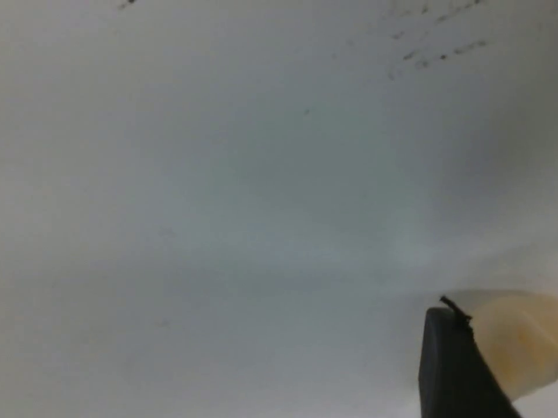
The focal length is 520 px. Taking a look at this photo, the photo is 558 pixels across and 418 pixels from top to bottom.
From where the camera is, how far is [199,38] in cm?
13.9

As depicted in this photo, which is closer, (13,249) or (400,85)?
(400,85)

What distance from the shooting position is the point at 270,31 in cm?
13.4

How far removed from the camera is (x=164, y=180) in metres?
0.150

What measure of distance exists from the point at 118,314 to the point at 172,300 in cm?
1.9

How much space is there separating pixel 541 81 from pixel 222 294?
3.91 inches

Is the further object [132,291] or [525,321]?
[132,291]

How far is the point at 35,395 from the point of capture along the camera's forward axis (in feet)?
0.587

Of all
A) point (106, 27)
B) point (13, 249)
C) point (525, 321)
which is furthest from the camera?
point (13, 249)

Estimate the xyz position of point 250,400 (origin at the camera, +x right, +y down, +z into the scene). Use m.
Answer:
(-0.008, 0.057, 0.156)

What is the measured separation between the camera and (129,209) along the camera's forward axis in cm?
15.5

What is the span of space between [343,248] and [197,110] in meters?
0.054

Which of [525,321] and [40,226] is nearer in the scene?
[525,321]

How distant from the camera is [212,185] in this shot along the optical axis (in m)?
0.146

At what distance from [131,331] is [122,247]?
0.087 feet

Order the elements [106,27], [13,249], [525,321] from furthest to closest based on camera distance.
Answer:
1. [13,249]
2. [106,27]
3. [525,321]

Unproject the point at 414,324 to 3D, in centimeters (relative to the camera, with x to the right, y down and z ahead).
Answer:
(3.6, 3.1, 13.7)

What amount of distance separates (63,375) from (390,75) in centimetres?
13.7

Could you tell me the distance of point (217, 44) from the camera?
0.138 m

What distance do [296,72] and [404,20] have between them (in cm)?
2.9

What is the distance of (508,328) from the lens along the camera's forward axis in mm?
123

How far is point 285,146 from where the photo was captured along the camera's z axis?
138 mm

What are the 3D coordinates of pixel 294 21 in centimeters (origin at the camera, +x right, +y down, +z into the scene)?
(0.4, -4.7, 13.2)
